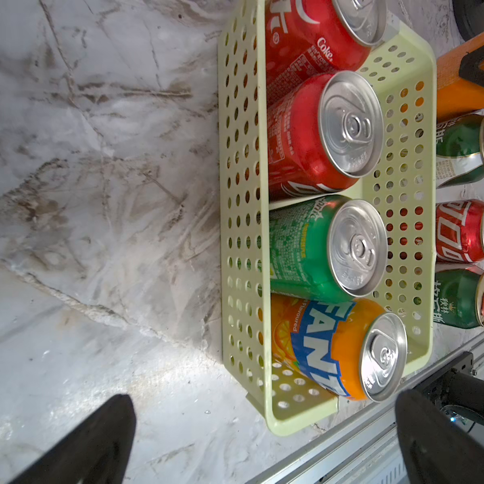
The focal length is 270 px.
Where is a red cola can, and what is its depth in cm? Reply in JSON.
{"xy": [326, 123], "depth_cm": 14.6}
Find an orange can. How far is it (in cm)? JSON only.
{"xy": [342, 343], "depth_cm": 16.8}
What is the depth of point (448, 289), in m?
0.28
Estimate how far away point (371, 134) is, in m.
0.16
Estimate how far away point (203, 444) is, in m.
0.23
